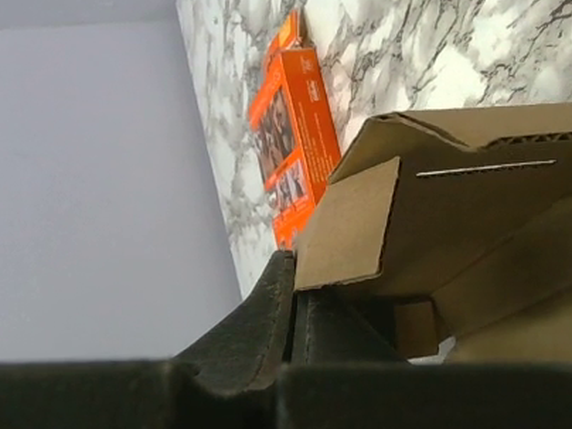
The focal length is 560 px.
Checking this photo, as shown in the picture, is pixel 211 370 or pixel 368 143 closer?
pixel 211 370

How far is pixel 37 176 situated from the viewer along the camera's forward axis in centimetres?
74.2

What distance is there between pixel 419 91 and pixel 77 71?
681mm

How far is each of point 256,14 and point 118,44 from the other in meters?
0.453

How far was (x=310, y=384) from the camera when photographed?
1.37 inches

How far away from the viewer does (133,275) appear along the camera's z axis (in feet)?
2.400

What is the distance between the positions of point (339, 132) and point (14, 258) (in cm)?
53.4

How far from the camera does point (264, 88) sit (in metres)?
0.372

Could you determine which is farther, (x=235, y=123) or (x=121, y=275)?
(x=121, y=275)

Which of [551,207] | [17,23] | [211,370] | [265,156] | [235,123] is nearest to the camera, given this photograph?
[211,370]

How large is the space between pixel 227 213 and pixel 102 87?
0.274 metres

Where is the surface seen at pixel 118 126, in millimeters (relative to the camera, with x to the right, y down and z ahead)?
(-232, -122, 787)

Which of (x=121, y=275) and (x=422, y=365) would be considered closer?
(x=422, y=365)

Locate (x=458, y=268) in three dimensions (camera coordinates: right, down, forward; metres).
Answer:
(0.063, 0.020, 0.201)

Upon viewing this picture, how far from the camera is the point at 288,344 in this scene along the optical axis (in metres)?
0.090

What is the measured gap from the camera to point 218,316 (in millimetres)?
738

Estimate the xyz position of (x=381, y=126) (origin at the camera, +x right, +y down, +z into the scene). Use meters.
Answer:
(0.018, -0.016, 0.102)

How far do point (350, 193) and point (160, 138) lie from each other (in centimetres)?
71.1

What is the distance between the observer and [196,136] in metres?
0.807

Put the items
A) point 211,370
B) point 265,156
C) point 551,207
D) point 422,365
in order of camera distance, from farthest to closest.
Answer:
point 265,156
point 551,207
point 211,370
point 422,365

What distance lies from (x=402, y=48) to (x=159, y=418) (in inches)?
9.01

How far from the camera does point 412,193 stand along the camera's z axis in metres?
0.130

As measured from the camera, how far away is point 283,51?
33.1 cm
